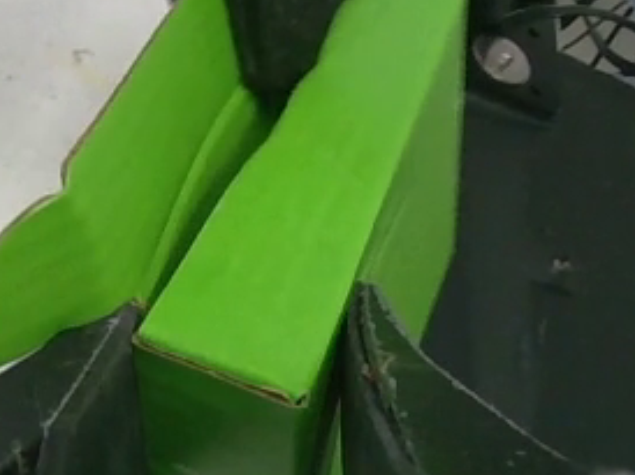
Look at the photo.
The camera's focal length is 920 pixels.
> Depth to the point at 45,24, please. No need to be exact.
322 mm.
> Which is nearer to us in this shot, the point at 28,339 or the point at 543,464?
The point at 543,464.
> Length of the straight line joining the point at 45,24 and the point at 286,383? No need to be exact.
249 mm.
